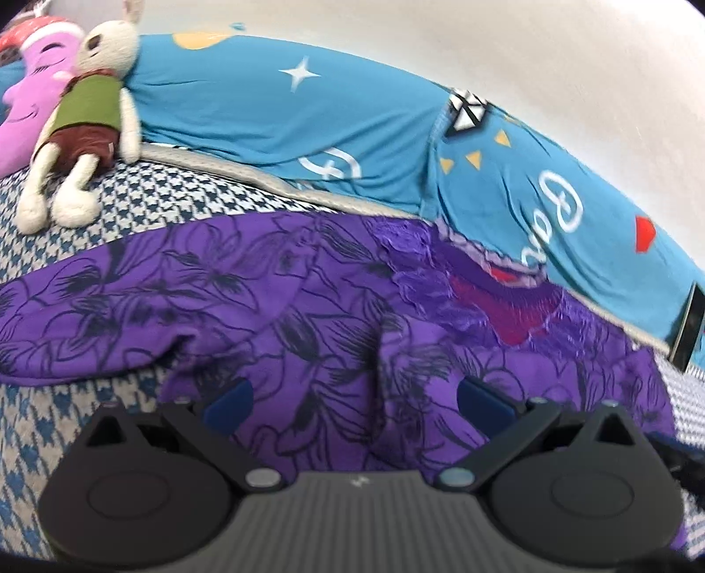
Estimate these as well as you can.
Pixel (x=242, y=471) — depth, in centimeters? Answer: About 6.1cm.
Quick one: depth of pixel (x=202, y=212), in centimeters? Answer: About 28.3cm.
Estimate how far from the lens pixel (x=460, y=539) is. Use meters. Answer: About 0.043m.
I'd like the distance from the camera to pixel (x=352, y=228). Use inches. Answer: About 11.6in.
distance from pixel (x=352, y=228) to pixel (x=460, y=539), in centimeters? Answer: About 27.5cm.
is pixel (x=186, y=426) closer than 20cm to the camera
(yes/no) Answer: Yes.
